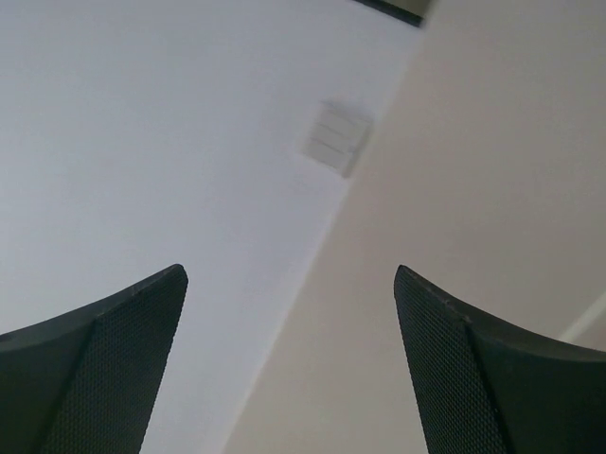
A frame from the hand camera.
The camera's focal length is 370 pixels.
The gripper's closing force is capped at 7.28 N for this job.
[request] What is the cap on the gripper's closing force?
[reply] The closing force is capped at 7.28 N.
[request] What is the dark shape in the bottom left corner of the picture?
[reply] A gripper finger
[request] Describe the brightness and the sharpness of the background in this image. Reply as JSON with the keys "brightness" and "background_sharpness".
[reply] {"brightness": "dim", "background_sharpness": "blurry"}
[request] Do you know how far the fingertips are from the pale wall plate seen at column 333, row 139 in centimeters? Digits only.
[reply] 40.7
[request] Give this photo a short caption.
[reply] Tilted, blurry view between two dark gripper fingers
